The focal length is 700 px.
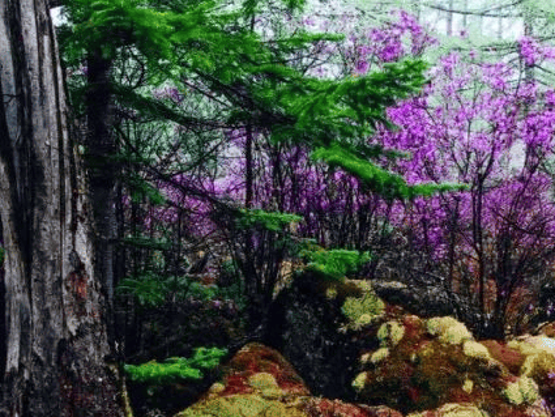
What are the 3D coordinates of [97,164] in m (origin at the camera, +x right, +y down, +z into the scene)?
(-1.21, -0.30, 4.58)

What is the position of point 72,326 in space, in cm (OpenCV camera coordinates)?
(-110, 62, 363)

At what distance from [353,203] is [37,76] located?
3.84 meters

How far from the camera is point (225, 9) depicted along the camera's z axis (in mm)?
4741

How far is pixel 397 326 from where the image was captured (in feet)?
16.7

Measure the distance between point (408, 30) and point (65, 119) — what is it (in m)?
5.56

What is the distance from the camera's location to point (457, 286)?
7245 millimetres

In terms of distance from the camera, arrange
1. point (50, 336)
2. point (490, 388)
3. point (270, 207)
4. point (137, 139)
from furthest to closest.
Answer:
point (270, 207)
point (137, 139)
point (490, 388)
point (50, 336)

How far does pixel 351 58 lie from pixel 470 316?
304 cm

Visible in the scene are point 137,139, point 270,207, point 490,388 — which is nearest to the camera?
point 490,388

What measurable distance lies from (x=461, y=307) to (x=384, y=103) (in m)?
2.51

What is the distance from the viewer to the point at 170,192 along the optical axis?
7.52 metres

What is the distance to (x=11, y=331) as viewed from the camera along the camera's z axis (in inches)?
145

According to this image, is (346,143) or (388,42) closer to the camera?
(346,143)

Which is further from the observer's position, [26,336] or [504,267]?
[504,267]

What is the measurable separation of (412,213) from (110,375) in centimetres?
441

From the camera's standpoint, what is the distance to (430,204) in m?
7.58

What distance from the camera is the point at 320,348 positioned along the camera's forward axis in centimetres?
531

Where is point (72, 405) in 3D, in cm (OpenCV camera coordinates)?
(-109, 104, 361)

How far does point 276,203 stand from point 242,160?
2.34m

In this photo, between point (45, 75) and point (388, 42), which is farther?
point (388, 42)

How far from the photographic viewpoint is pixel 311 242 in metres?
5.26

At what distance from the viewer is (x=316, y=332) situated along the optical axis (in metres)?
5.37
